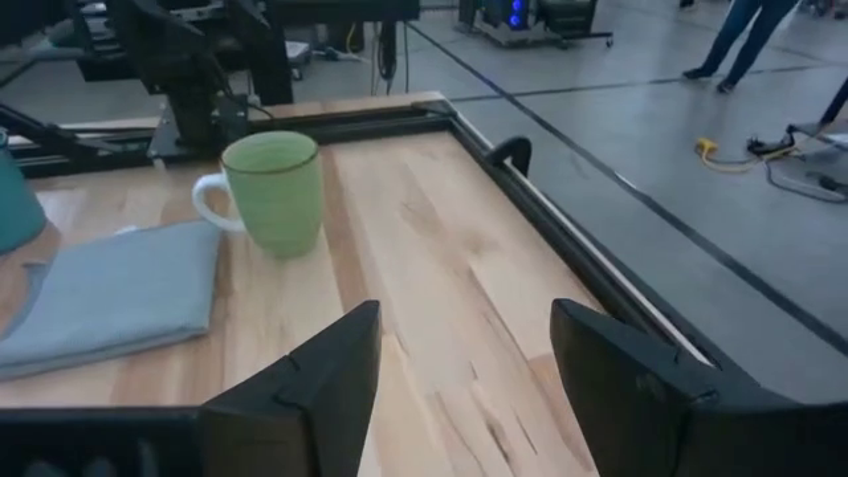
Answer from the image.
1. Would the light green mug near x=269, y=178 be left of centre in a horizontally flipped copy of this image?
no
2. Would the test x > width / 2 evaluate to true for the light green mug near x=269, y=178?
no
